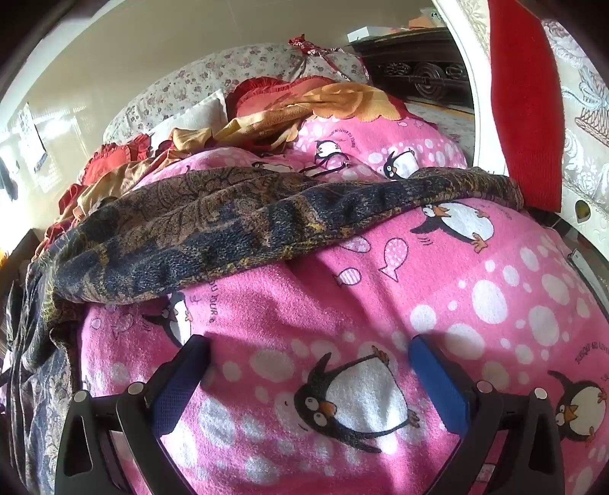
(1) In terms of depth, which comes first from the camera: pixel (373, 336) or pixel (337, 74)?
Solution: Pixel (373, 336)
(2) How far away from the viewer does pixel (463, 152) sit?
Solution: 291 mm
(3) Find the distance between pixel (443, 278) and the camera.
Solution: 101 mm
(4) How far does pixel (277, 272) lie from the point of view of this shot?
Solution: 113 mm
(5) How far away from the viewer does pixel (113, 320) sit?
Solution: 118 mm
(6) Pixel (405, 115) — depth?
Solution: 255 mm
(7) How far are pixel (337, 74) and pixel (373, 336) from each other?
Solution: 934 mm
(8) Q: distance between pixel (277, 272) and pixel (113, 320)?
Solution: 123 mm
